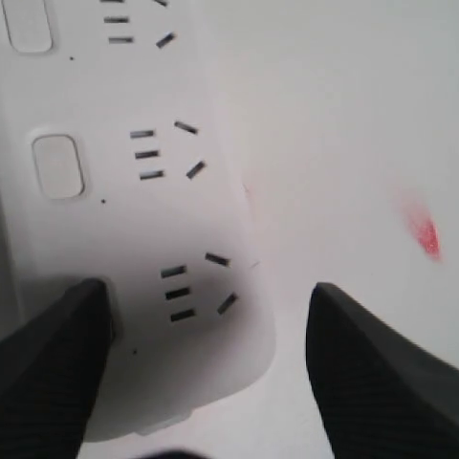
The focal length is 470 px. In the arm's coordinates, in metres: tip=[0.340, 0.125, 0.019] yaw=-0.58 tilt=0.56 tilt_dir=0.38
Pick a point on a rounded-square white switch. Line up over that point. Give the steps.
Rounded-square white switch: at (59, 171)
Going straight down, the gripper lands at: (202, 339)
Offset right in the picture ≈ -0.038 m
Offset up in the picture ≈ 0.042 m
Picture right, in the arm's axes = (cos(yaw), sin(yaw)) = (cos(-0.58), sin(-0.58)) = (0.836, -0.548)
Picture up, in the arm's axes = (-sin(yaw), cos(yaw)) = (0.548, 0.836)
Move = offset right × picture right + offset up × picture up = -0.038 × (0.836, -0.548) + 0.042 × (0.548, 0.836) = (-0.009, 0.056) m
New position = tip + move = (0.340, 0.125) + (-0.009, 0.056) = (0.331, 0.181) m
Distance to move = √((-0.009)² + 0.056²) = 0.057 m
Lined up to begin with (within 0.02 m)? 0.057 ≥ 0.02, so no
